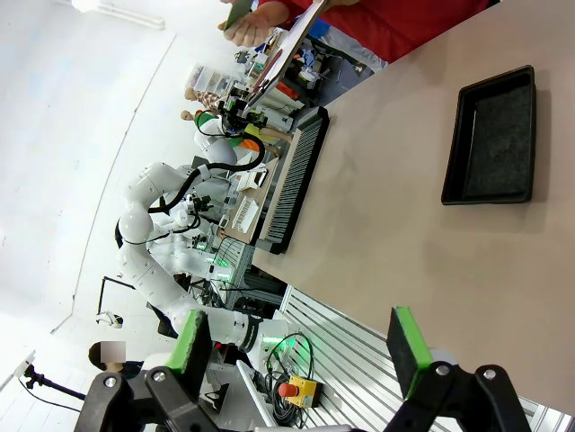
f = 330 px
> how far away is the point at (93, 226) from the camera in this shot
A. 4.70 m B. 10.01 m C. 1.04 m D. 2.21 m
A
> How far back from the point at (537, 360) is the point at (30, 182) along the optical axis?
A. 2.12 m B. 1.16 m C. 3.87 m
C
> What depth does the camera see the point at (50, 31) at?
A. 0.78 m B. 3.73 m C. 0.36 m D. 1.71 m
B
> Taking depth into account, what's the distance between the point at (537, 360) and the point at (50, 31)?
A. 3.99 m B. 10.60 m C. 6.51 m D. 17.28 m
C
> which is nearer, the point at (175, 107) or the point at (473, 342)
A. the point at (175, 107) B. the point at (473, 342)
B
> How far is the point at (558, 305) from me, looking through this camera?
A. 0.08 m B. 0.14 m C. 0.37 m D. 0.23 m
D
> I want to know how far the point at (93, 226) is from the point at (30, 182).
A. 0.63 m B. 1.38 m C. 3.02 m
B
